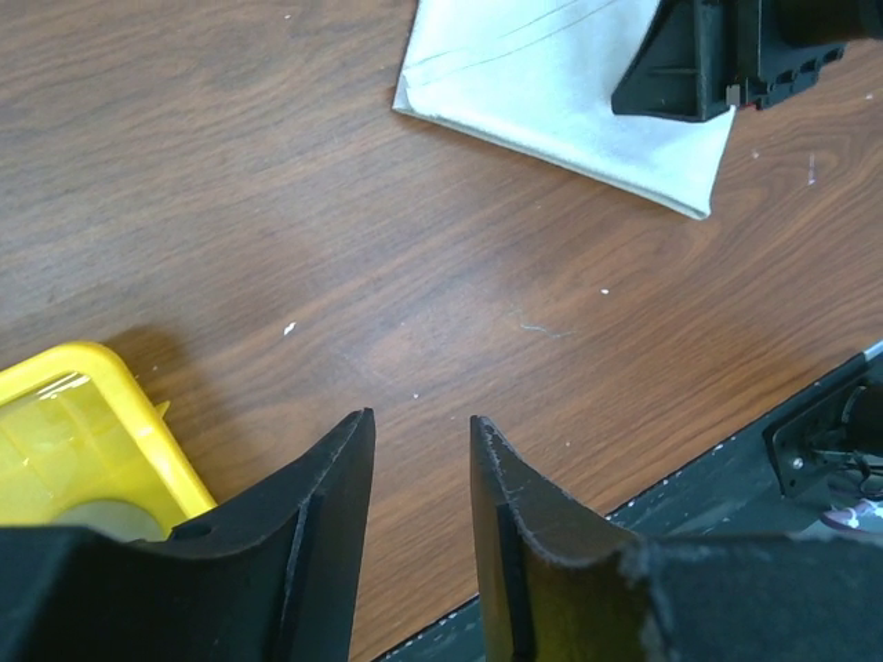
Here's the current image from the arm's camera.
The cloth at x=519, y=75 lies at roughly 0.331 m from the camera.
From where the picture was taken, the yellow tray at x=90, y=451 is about 0.281 m away.
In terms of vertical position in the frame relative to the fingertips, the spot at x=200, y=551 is further down.
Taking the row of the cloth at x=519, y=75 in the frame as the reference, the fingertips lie below it.
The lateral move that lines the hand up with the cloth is 0.053 m right.
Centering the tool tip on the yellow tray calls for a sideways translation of 0.181 m left.
